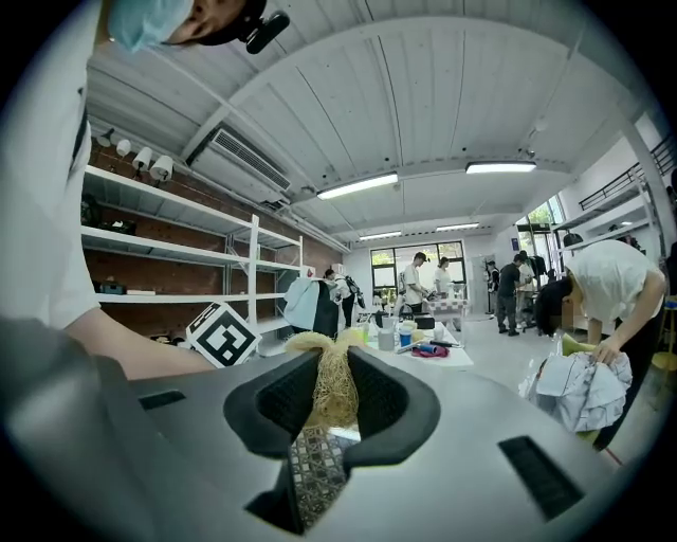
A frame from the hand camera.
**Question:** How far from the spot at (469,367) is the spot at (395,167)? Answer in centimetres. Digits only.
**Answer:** 264.1

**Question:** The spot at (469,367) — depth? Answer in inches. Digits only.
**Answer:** 17.7

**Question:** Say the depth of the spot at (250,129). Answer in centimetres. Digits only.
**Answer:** 138.9

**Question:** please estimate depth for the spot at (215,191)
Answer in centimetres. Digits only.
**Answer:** 184.1

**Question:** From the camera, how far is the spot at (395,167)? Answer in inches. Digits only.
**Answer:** 86.0

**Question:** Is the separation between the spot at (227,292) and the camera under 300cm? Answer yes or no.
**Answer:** yes

